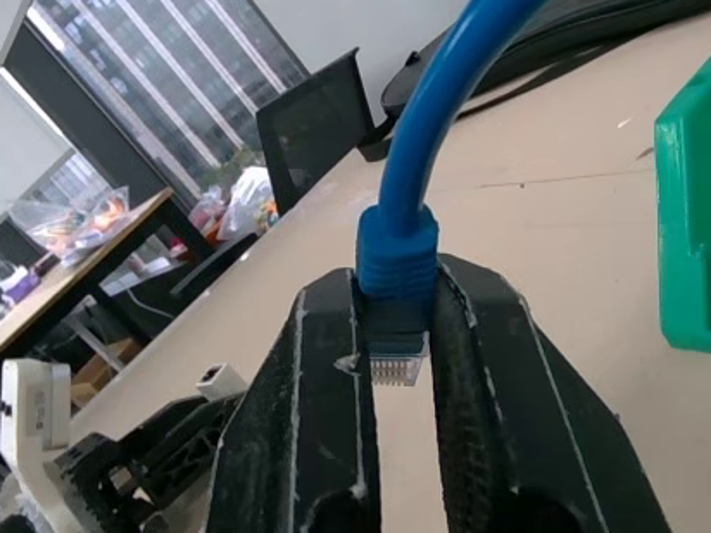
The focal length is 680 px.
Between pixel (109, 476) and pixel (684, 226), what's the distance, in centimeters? approx. 27.8 cm
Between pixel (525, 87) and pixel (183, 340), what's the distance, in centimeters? approx. 34.5 cm
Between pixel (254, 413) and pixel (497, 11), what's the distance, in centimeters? approx. 4.6 cm
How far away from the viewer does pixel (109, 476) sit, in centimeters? approx. 33.0 cm
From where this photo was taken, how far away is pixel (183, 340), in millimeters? approx. 571 mm
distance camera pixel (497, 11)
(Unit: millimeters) approx. 63 mm
